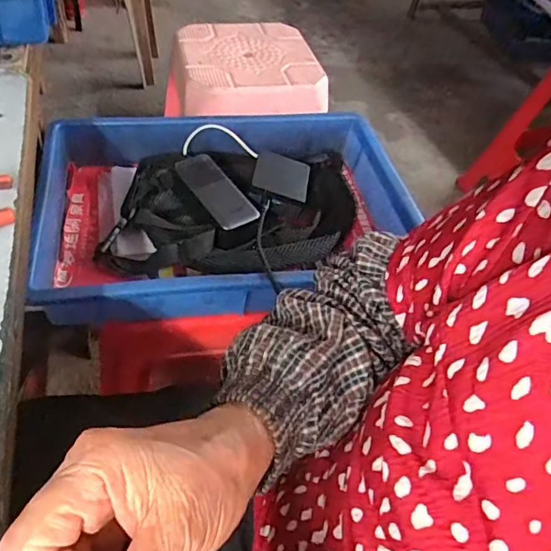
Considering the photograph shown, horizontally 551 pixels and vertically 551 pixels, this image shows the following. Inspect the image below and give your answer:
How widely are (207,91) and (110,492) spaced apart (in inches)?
32.36

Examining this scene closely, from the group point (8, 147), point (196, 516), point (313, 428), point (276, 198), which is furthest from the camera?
point (276, 198)

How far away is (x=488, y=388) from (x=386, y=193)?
17.09 inches

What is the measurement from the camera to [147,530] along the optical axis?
0.182 meters

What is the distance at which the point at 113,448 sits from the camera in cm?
18.6

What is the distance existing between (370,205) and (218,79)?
418 mm

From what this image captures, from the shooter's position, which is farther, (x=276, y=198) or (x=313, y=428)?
(x=276, y=198)

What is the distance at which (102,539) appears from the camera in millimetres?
198

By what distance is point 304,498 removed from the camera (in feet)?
1.090

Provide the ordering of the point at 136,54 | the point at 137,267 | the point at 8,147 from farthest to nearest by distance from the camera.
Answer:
the point at 136,54
the point at 137,267
the point at 8,147

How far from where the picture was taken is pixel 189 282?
45.9 cm

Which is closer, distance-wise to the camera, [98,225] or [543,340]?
[543,340]

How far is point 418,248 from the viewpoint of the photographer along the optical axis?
327mm

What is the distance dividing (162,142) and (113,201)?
0.357 ft

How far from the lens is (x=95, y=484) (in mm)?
177

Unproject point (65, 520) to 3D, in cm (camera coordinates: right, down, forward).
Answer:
(-7.6, 8.8, 17.0)

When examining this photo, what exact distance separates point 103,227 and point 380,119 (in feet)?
4.632

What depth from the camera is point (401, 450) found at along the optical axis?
0.242 meters

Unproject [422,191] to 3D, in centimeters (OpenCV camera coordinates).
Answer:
(48.7, -29.4, 169.0)

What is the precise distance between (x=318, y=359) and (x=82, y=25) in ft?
7.038

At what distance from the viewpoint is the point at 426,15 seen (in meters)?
2.115

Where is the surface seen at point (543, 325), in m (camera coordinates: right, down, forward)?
(0.105, 0.018, 0.211)
